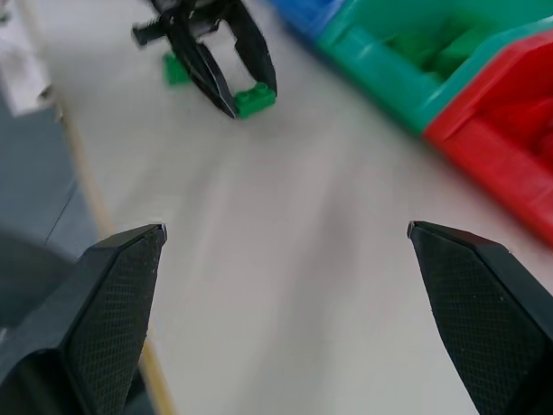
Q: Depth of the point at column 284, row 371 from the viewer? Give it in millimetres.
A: Close to 165 millimetres.
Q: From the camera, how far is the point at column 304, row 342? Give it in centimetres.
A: Estimated at 17.3 centimetres.
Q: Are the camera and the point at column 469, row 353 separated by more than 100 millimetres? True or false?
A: False
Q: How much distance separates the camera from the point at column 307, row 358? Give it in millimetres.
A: I'd estimate 168 millimetres.
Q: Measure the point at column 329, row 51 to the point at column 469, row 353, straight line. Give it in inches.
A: The distance is about 10.2 inches.
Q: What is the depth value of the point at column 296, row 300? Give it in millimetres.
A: Its depth is about 186 millimetres.
